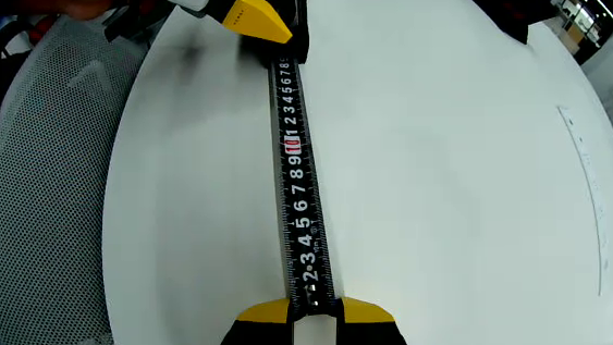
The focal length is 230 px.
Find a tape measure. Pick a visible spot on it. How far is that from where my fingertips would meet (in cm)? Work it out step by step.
Where the fingertips would meet: at (323, 290), depth ≈ 12.5 cm
Tape measure: at (303, 229), depth ≈ 11.9 cm
Ahead = object depth - fingertip depth = 11.9 - 12.5 = -0.6 cm
Right of the fingertips ≈ -1.1 cm
Down from the fingertips ≈ -3.9 cm
Straight-line distance = √(ahead² + right² + down²) = √((-0.6)² + (-1.1)² + (-3.9)²) = 4.1 cm
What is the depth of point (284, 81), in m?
0.155
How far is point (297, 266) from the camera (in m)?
0.111
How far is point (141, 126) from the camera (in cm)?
16.9
